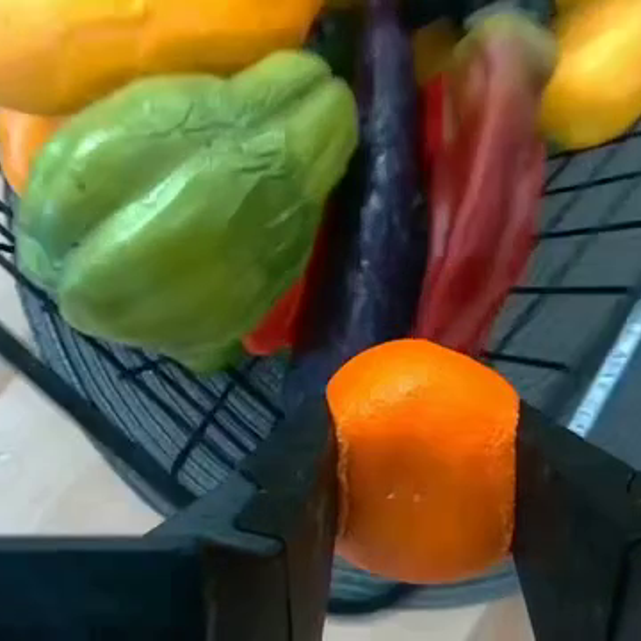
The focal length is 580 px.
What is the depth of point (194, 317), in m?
0.13
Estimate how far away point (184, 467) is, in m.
0.24
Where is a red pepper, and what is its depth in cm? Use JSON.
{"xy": [486, 178], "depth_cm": 15.6}
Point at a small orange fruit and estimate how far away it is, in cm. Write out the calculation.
Position in the image: (422, 458)
Edges: (423, 340), (423, 583)
Size in the image = 583 - 340 = 243 px
Actual size ≈ 4.2 cm
Distance = focal length * actual size / size in the image = 580 * 4.2 / 243 = 10.0 cm
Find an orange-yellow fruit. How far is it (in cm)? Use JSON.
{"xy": [105, 41], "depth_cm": 15.2}
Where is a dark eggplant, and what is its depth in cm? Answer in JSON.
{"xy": [385, 178], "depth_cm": 18.1}
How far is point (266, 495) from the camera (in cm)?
6.7
